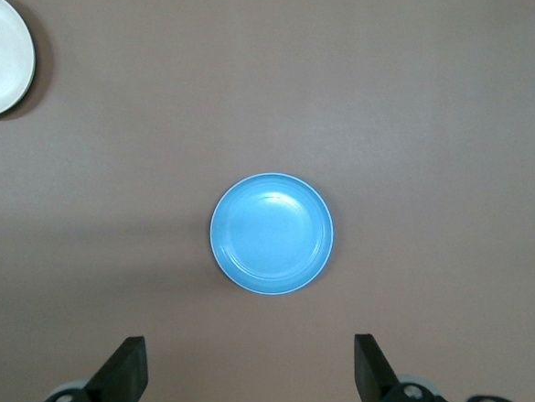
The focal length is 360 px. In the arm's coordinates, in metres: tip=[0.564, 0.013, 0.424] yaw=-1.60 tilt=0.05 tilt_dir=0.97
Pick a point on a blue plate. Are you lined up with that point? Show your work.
Blue plate: at (271, 232)
Going straight down, the gripper lands at: (275, 224)
Gap right in the picture: about -0.008 m
Gap up in the picture: about -0.013 m
Picture right, in the arm's axes = (cos(yaw), sin(yaw)) = (cos(-1.60), sin(-1.60)) = (-0.029, -1.000)
Picture up, in the arm's axes = (-sin(yaw), cos(yaw)) = (1.000, -0.029)
Move = gap right * picture right + gap up * picture up = -0.008 * (-0.029, -1.000) + (-0.013) * (1.000, -0.029) = (-0.013, 0.008) m
Goal = tip + move = (0.564, 0.013) + (-0.013, 0.008) = (0.551, 0.021) m
Distance to move = sqrt((-0.013)^2 + 0.008^2) = 0.015 m
Lined up (within 0.02 m)? 0.015 < 0.02, so yes
